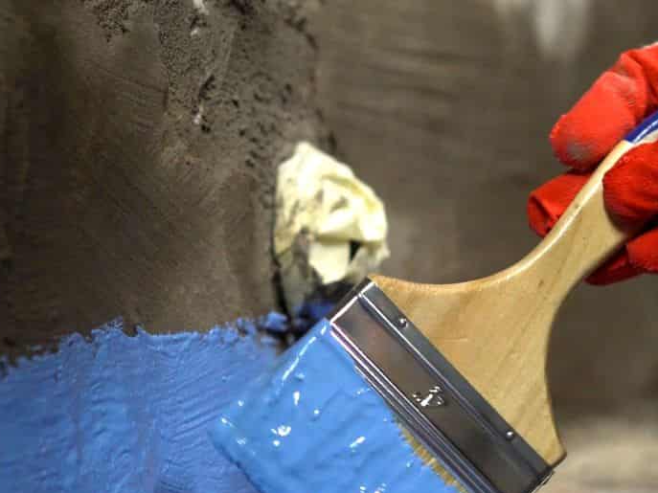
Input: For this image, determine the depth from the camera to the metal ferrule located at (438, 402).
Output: Close to 51.4 cm.
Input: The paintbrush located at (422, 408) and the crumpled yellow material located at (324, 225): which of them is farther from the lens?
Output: The crumpled yellow material, I'd say.
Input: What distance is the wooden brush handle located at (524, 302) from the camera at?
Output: 52.8 cm.
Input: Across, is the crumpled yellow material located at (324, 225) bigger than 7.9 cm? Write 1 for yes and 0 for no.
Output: 0
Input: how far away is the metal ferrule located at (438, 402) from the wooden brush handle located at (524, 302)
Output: My estimate is 5.1 cm.
